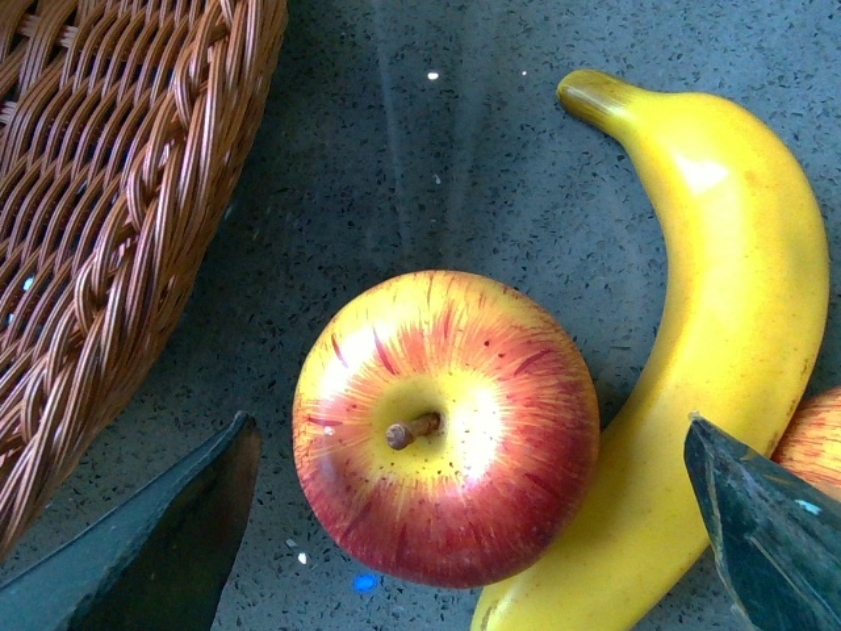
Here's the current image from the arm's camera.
Q: Tell which is farther away: the wicker basket or the banana at (743, 322).
A: the wicker basket
Q: Please work out how wide the red apple at (444, 414) is.
A: 6.6cm
Q: Estimate the camera's range to the red apple at (444, 414).
A: 11.3cm
